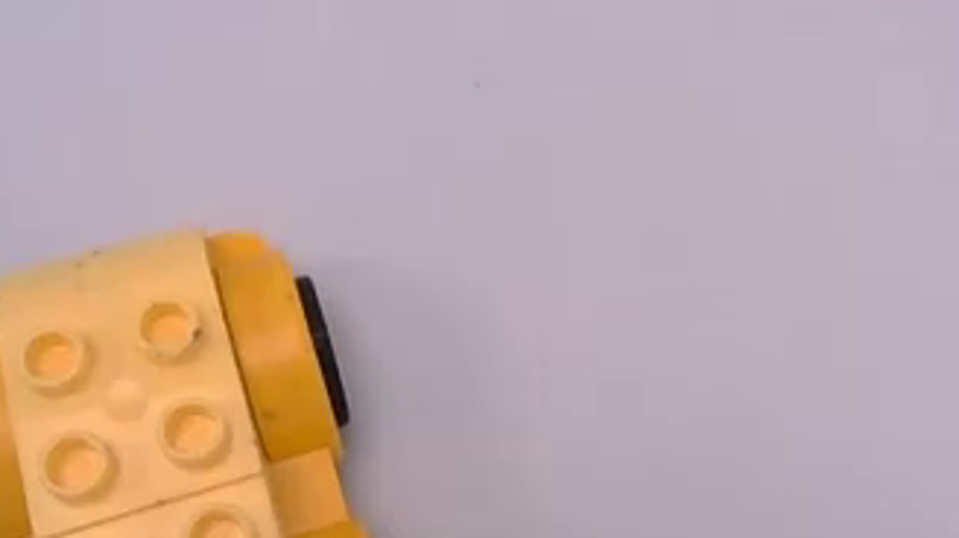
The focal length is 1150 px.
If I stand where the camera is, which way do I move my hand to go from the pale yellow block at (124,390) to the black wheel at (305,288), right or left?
right
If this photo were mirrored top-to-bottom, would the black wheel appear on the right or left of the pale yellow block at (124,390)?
right
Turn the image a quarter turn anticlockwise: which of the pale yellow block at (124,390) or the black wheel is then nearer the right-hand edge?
the pale yellow block
